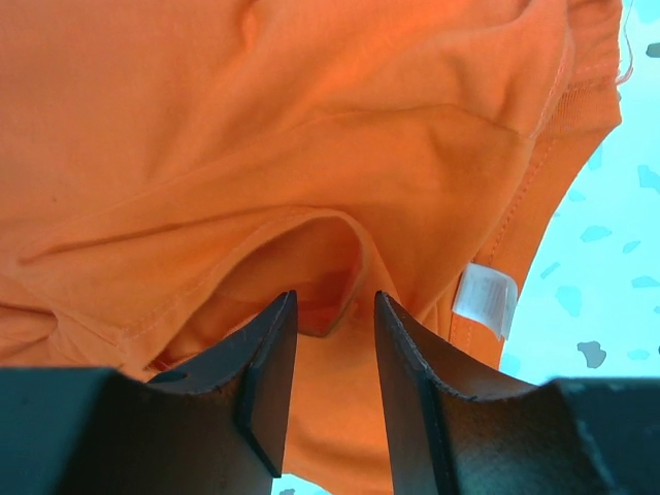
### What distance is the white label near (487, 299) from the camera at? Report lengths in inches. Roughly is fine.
Depth: 7 inches.

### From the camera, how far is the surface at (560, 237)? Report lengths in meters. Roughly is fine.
0.18 meters from the camera.

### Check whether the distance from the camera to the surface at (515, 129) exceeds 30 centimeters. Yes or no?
no

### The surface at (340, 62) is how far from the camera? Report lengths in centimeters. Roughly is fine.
Estimated at 14 centimeters.

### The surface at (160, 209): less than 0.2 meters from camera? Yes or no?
yes

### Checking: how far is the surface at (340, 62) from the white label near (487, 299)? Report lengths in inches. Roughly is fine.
Straight line: 5 inches.

